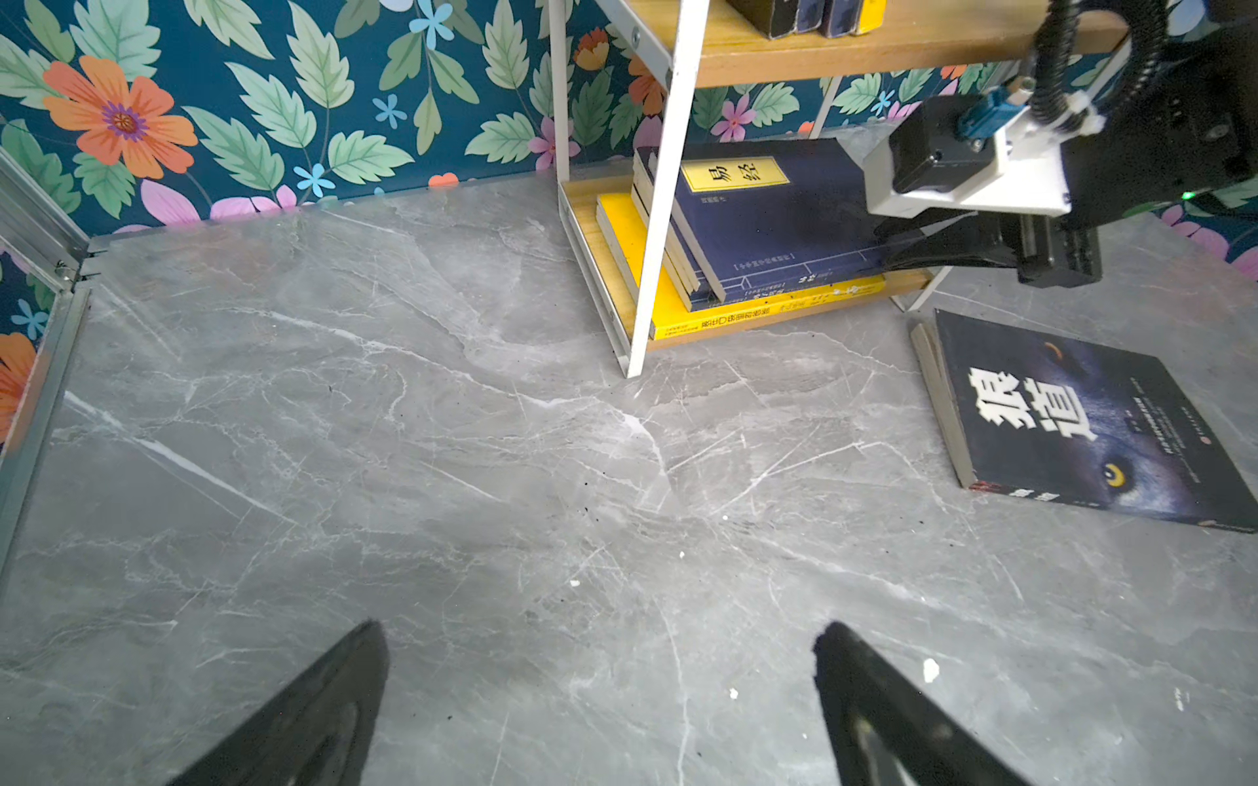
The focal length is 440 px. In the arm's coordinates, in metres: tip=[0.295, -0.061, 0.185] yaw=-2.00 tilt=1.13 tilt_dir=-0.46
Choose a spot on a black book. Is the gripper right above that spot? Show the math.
Black book: pixel (1063, 420)
Where the gripper would land: (589, 710)
Error right in the image ≈ 0.373 m
Error up in the image ≈ 0.178 m
Image right, in the arm's axes = (cos(yaw), sin(yaw)) = (cos(-2.00), sin(-2.00)) = (-0.416, -0.909)
Image up, in the arm's axes = (-sin(yaw), cos(yaw)) = (0.909, -0.416)
Move = error right · image right + error up · image up = 0.373 · (-0.416, -0.909) + 0.178 · (0.909, -0.416) = (0.007, -0.413) m
Target = tip + move = (0.295, -0.061) + (0.007, -0.413) = (0.302, -0.474) m
Distance to move = √(0.007² + (-0.413)²) = 0.413 m
Lined up (within 0.02 m)? 0.413 ≥ 0.02, so no
